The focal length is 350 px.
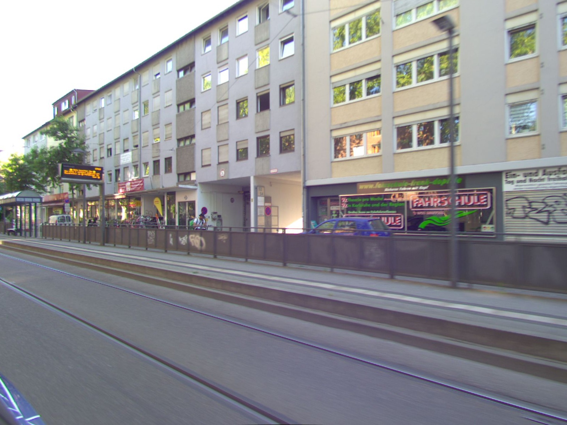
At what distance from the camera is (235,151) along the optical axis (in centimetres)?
2397

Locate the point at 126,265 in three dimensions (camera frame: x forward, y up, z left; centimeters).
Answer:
(924, -133, 409)

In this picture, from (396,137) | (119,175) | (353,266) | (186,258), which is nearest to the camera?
(353,266)

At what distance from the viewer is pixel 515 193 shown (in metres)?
13.3

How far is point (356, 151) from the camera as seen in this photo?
2378 cm

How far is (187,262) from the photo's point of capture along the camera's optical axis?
9664 mm

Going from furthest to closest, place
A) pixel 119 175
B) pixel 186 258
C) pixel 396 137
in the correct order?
pixel 119 175 → pixel 396 137 → pixel 186 258

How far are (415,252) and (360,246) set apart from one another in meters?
1.14

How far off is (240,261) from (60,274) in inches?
199

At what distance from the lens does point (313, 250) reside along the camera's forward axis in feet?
26.9

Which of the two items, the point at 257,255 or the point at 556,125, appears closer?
the point at 257,255

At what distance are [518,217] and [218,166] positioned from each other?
59.8 feet

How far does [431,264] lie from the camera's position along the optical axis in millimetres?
6511

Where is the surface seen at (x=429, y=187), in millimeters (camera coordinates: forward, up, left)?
(15273, 1048, -6305)

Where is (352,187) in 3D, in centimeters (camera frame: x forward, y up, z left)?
(1783, 121, -348)

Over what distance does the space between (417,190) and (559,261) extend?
1065 centimetres

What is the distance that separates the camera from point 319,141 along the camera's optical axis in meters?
19.1

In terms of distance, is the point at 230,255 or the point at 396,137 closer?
the point at 230,255

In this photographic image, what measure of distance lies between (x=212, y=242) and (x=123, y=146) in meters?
29.3

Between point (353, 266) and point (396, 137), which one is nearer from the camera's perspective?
point (353, 266)

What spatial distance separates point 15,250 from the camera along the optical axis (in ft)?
53.1

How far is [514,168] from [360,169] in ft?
21.1

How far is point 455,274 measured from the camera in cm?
609
